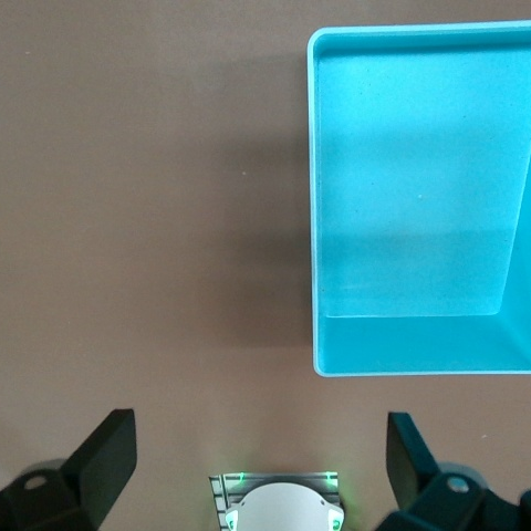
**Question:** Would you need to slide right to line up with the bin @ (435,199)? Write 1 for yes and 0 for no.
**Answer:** 1

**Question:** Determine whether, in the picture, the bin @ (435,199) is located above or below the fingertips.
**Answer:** above

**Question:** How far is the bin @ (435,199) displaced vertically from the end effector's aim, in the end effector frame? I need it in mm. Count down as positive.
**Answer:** -98

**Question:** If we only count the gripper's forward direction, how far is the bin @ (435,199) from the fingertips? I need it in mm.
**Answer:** 312

